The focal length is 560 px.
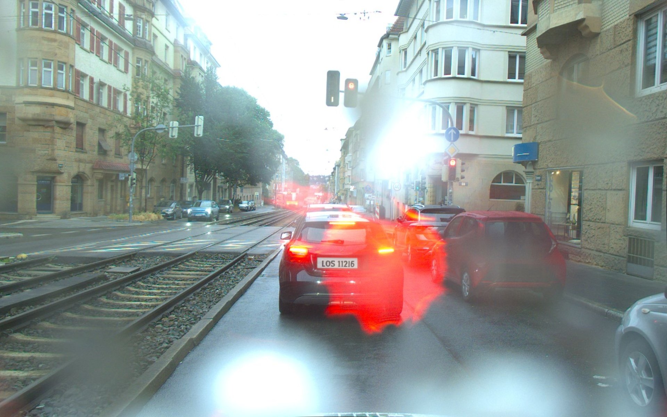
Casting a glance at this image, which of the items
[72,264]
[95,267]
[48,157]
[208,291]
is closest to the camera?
[208,291]

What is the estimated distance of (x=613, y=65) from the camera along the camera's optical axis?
534 inches

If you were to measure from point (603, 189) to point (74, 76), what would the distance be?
105 feet

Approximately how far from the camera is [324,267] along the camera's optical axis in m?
7.55

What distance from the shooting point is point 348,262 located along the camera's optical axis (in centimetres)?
753

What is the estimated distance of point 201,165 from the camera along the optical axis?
57687 millimetres

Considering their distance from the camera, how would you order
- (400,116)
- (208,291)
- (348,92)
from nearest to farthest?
(208,291) < (348,92) < (400,116)

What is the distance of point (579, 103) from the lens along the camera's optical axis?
16865 millimetres

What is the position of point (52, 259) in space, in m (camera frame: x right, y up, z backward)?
(-7.12, -1.28, -13.96)

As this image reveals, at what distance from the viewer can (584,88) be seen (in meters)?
16.6

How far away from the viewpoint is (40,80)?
109 feet

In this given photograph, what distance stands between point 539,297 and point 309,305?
417cm

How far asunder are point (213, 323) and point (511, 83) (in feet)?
102

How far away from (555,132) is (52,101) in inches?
1145

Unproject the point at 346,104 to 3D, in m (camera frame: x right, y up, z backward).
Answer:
(0.28, 3.76, -21.90)

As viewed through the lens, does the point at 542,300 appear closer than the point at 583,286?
Yes

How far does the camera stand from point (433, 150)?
3458 cm

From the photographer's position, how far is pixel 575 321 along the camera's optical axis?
25.6 ft

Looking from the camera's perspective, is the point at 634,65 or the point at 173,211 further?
the point at 173,211

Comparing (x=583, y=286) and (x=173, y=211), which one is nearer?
(x=583, y=286)

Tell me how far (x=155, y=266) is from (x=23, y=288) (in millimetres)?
4634

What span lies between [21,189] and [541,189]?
30.1m

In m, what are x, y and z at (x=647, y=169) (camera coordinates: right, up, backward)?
(7.05, 0.79, -12.82)
